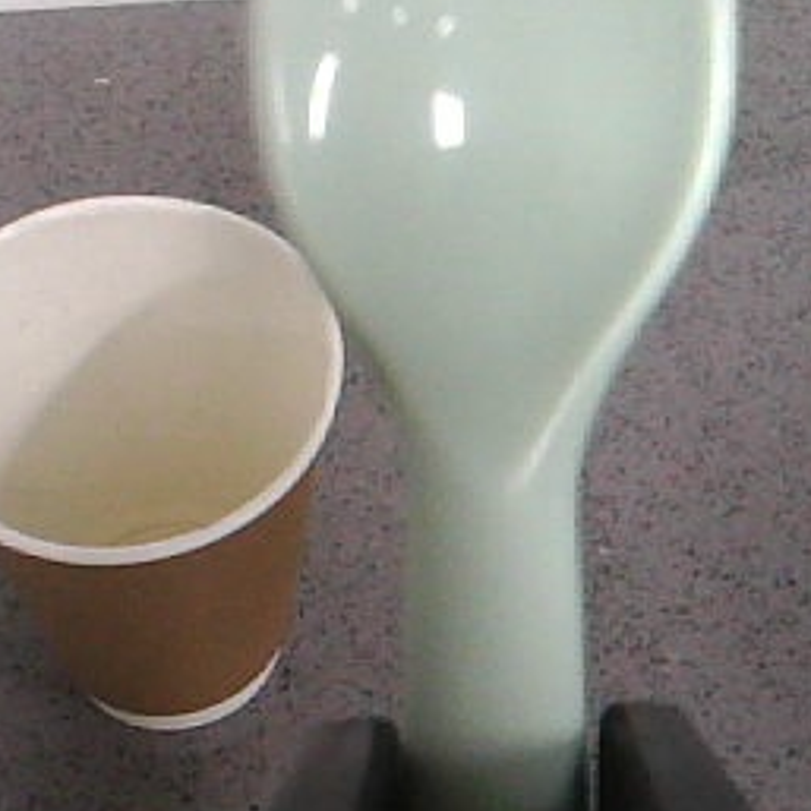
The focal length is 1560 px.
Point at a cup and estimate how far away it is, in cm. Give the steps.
Position in the image: (121, 367)
Endpoints: (60, 661), (155, 197)
Size in pixels = √((155 - 60)² + (661 - 197)²) = 474 px
Real size ≈ 10.9 cm
Depth = focal length · real size / size in pixels = 1560 · 10.9 / 474 = 35.9 cm
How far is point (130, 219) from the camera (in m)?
0.34
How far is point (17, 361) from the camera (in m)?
0.34
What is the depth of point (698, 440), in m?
0.47
